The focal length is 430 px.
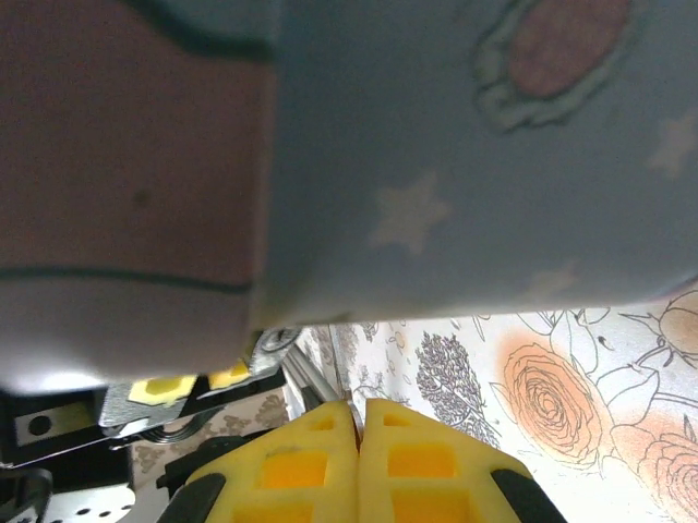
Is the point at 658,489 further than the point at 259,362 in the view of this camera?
No

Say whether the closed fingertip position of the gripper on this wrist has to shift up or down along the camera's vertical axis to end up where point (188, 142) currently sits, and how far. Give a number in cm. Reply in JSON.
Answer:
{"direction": "up", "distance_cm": 4.5}

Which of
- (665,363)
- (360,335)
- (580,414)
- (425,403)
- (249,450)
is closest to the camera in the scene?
(249,450)

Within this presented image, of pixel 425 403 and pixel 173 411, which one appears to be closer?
pixel 173 411

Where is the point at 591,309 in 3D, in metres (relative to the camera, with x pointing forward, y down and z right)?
(0.107, 0.012, 0.061)

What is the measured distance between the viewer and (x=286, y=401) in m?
0.712

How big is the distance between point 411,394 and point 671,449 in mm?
139

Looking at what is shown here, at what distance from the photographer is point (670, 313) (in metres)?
0.089

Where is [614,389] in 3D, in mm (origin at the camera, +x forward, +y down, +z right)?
(106, 32, 66)

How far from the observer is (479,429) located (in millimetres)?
171

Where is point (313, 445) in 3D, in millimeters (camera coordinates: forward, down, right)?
(72, 31, -7)

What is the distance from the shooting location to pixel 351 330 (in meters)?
0.295

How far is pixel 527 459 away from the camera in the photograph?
146 millimetres

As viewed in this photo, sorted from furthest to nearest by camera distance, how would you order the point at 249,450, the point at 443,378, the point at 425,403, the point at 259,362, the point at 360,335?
the point at 360,335 → the point at 425,403 → the point at 443,378 → the point at 259,362 → the point at 249,450

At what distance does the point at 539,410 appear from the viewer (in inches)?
5.28

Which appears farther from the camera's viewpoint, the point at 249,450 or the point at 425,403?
the point at 425,403

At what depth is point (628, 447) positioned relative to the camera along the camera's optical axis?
0.106 m

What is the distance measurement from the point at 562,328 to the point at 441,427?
60 mm

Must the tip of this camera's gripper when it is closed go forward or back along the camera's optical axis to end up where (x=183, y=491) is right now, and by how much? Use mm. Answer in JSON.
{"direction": "back", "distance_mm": 34}

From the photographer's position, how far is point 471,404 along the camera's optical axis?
0.171m

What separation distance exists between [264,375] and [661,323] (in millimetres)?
123

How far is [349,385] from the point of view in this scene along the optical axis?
0.335 m

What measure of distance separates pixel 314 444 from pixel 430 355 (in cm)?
13.0

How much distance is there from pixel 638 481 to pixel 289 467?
9.2 cm

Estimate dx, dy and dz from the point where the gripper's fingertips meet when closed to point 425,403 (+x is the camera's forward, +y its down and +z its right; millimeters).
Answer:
(118, 35, 35)

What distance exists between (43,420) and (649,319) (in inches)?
6.90

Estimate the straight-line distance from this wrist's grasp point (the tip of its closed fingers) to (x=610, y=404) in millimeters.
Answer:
67
